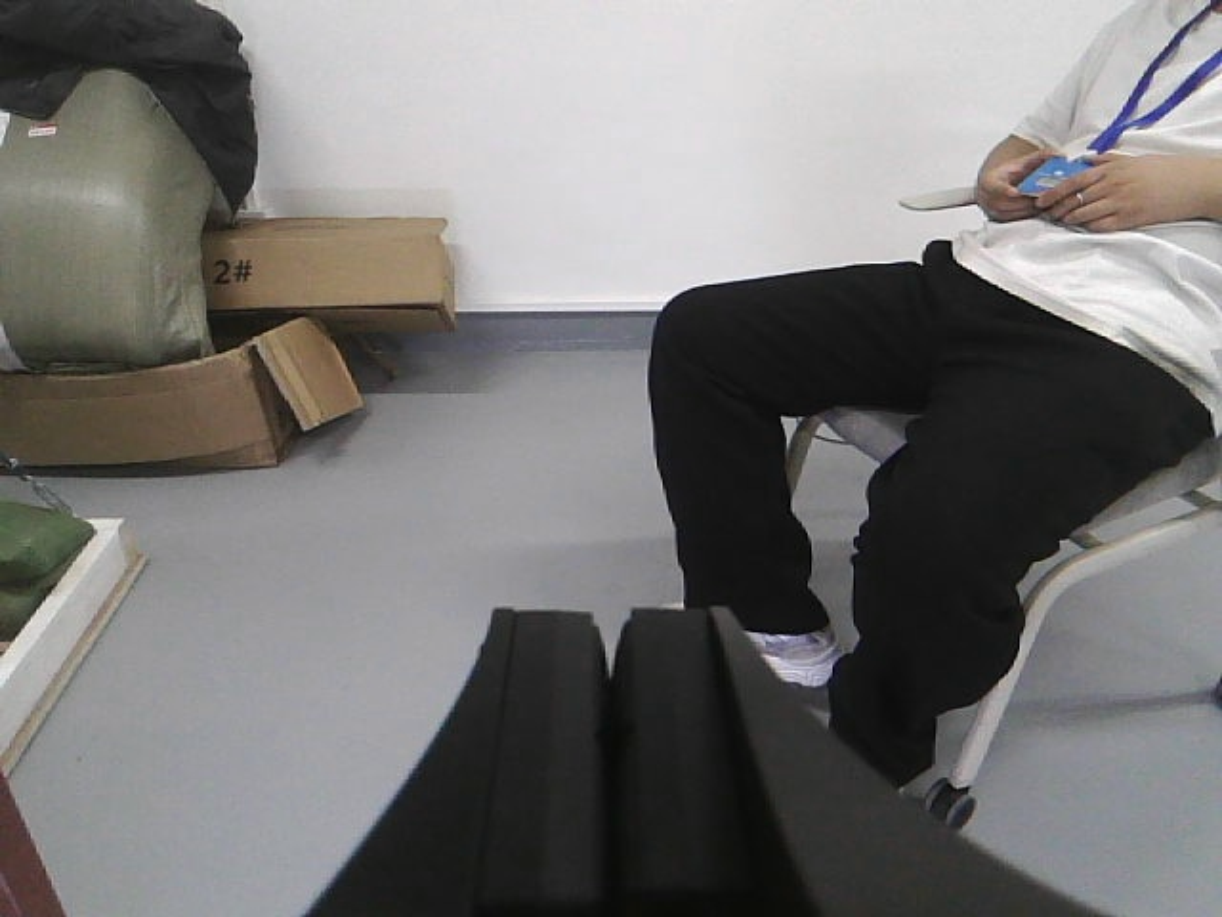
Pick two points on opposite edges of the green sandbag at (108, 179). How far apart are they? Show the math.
Real size ≈ 57.4 cm
Opposite edges: (108, 69), (108, 371)
Apparent size = 371 - 69 = 302 px
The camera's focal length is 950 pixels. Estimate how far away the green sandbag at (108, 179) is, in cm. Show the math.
Distance from the camera = focal length × real size / apparent size = 950 × 57.4 / 302 = 180.6 cm
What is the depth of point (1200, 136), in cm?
100.6
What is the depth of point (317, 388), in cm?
192.0
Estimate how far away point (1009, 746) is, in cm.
126.0
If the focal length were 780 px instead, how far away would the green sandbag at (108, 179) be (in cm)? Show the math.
Distance from the camera = focal length × real size / apparent size = 780 × 57.4 / 302 = 148.3 cm
